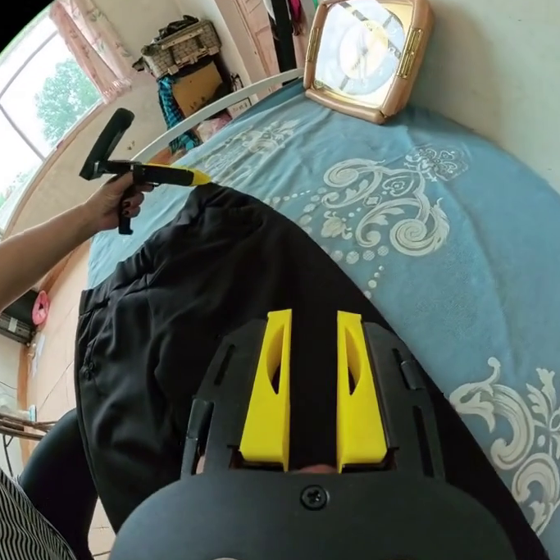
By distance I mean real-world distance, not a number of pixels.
How far do you reckon the spot at (216, 151) is from the spot at (373, 314)?

Roughly 53.7 cm.

Between the spot at (218, 263) and the spot at (371, 409), what's the distance?

About 27.2 cm apart.

Identify the one closer to the camera: the spot at (373, 314) or the spot at (439, 405).

The spot at (439, 405).

How much distance separates the camera from the spot at (206, 194)?

That's 37.1 cm.

Roughly how far is the spot at (439, 405) from the spot at (467, 358) in the actual scene?

They're about 5.5 cm apart.

Of the spot at (216, 151) and the spot at (371, 409), which has the smaller depth?

The spot at (371, 409), by the look of it.

